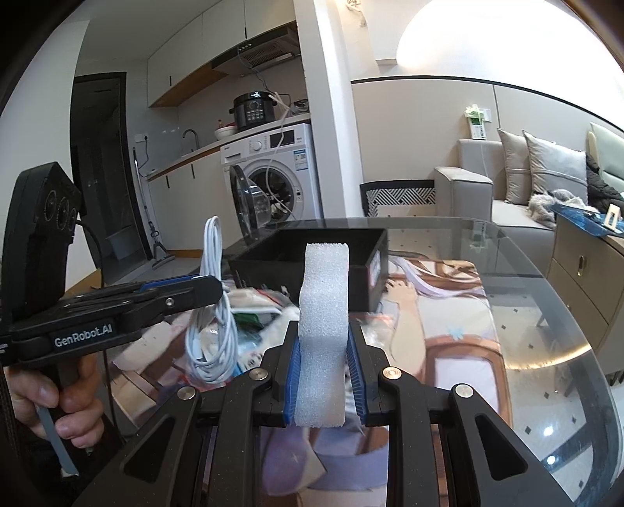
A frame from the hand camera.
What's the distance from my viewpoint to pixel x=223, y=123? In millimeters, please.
1764 mm

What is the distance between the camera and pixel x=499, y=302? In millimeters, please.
239 mm

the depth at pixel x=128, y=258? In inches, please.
83.9 in

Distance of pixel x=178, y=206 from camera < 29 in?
no

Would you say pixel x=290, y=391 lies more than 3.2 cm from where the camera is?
yes

